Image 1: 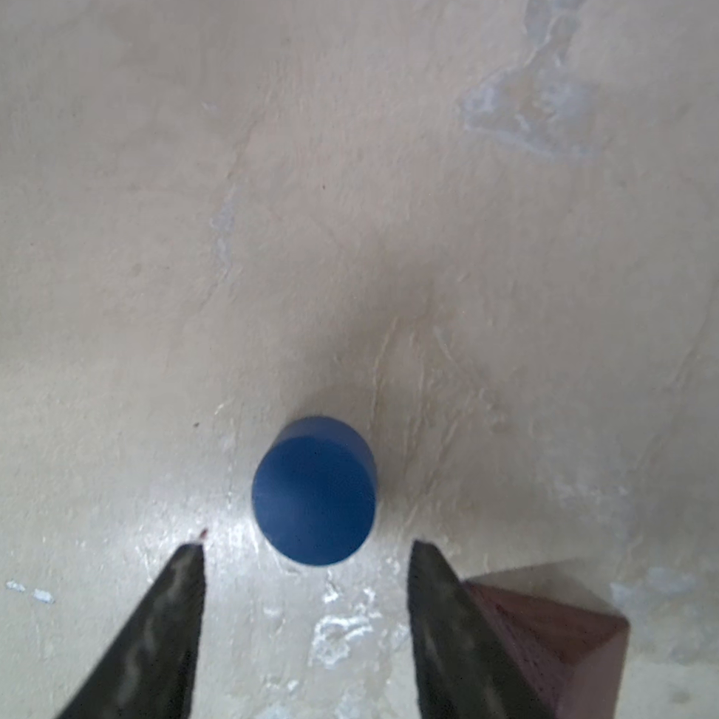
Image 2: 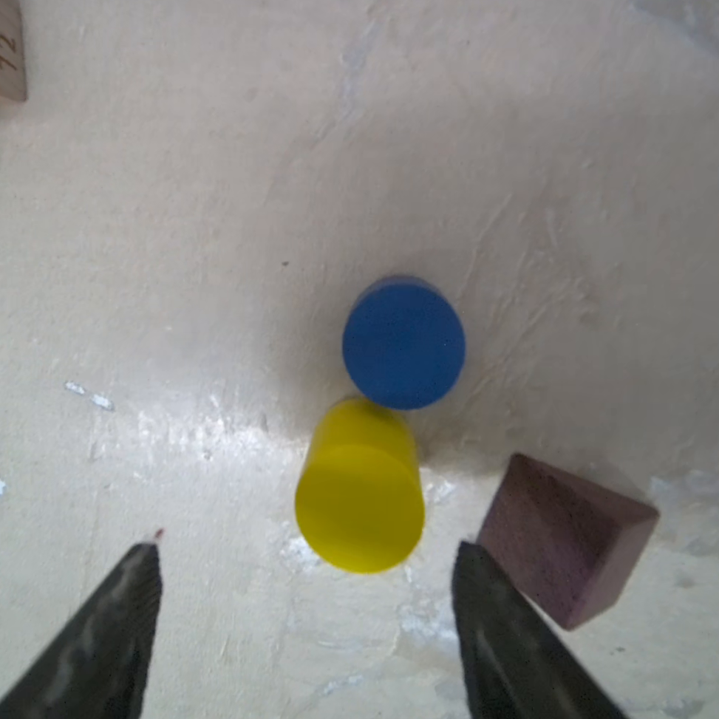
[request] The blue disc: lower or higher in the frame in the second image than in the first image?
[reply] higher
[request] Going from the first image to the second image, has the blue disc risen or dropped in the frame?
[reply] risen
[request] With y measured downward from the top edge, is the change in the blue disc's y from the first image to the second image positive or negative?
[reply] negative
